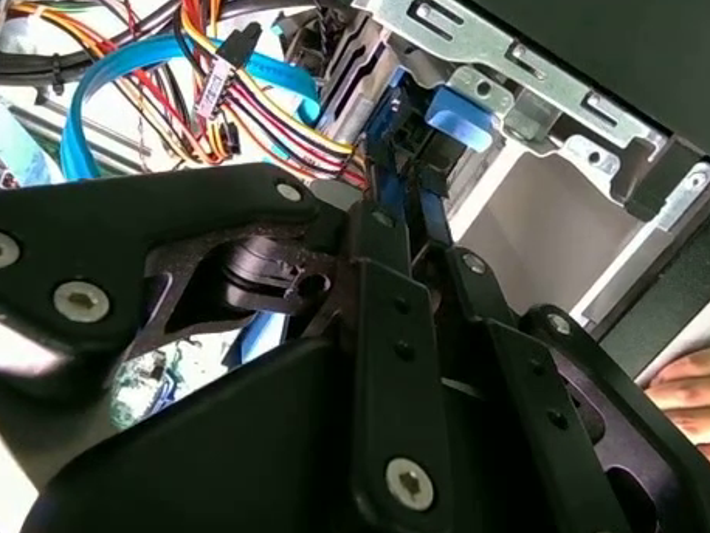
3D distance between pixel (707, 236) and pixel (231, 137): 171 millimeters.
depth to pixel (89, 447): 67 millimeters.
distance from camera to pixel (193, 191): 95 millimeters.
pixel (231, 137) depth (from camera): 243 millimeters.
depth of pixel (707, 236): 154 millimeters.
